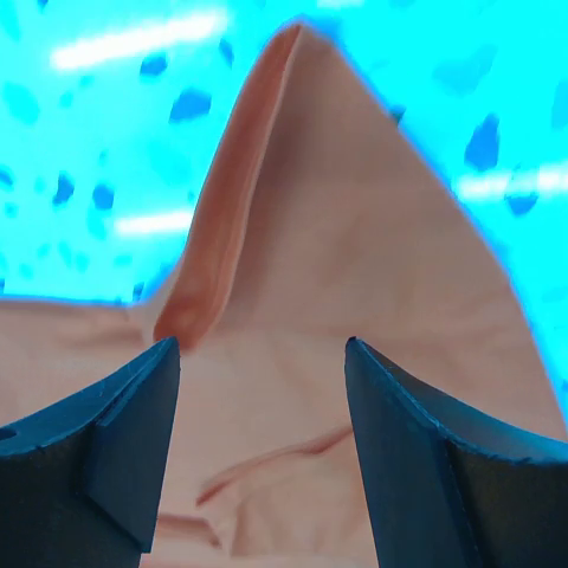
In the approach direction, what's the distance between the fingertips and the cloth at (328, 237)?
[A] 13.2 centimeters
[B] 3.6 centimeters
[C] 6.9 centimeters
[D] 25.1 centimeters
[C]
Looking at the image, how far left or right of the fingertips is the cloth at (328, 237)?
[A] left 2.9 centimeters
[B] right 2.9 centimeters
[B]
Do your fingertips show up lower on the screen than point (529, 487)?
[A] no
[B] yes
[A]
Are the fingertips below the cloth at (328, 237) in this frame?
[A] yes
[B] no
[A]
